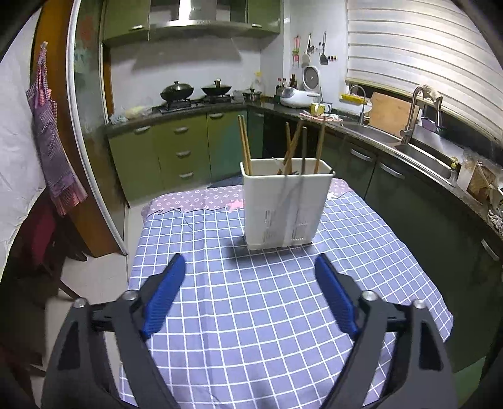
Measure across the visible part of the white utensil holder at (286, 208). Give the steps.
Real span ≈ 13.7 cm
Opposite edges: (243, 205), (326, 199)
Apparent span = √((326 − 243)² + (205 − 199)²) = 83 px
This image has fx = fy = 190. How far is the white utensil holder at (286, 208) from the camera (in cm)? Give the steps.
Depth = focal length × real span / apparent span = 190 × 13.7 / 83 = 31.4 cm
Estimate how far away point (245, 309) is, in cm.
26.6
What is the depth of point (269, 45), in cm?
166.3
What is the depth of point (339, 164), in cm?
97.1
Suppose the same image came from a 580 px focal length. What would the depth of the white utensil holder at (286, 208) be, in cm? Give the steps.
Depth = focal length × real span / apparent span = 580 × 13.7 / 83 = 95.7 cm
